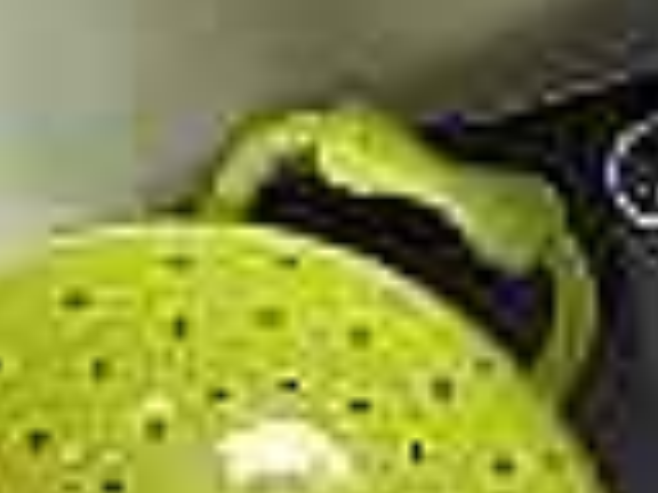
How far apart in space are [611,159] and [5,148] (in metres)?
0.818

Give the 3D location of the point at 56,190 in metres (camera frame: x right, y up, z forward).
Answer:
(-0.283, 0.060, 1.065)

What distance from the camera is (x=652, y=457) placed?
433mm

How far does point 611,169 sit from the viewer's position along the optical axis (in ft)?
1.419

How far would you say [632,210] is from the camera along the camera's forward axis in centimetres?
42.9

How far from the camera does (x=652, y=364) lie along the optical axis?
433mm

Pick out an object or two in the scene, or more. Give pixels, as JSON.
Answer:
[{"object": "loop handle", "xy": [406, 190]}]

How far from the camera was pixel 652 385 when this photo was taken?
0.432 m

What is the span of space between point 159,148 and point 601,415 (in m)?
0.636

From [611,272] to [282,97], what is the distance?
503mm

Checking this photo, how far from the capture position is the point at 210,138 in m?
0.943

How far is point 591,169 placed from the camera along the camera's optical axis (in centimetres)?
44.8

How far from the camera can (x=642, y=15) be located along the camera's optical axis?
2.289 feet

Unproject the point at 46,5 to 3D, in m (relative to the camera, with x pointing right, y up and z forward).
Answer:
(-0.282, 0.248, 1.030)
